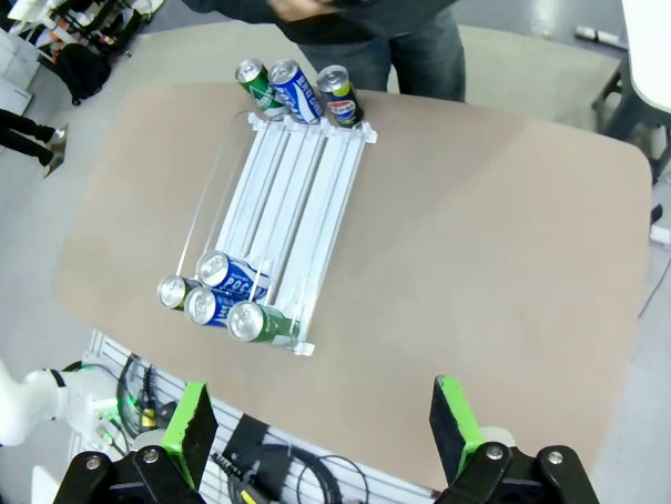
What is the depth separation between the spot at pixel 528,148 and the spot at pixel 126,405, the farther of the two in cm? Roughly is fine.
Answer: approximately 26 cm
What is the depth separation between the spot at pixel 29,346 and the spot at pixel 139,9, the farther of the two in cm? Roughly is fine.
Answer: approximately 39 cm
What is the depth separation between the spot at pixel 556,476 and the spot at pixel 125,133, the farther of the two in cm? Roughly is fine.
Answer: approximately 80 cm
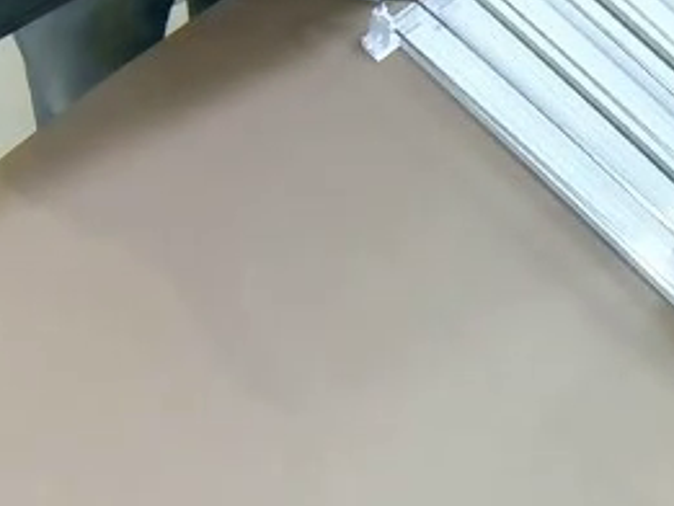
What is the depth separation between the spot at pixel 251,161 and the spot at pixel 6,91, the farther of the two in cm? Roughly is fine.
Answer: approximately 101 cm
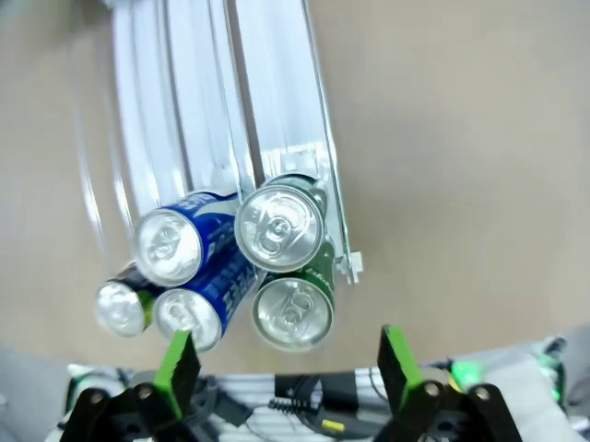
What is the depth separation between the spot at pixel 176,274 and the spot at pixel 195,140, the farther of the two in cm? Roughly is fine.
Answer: approximately 12 cm
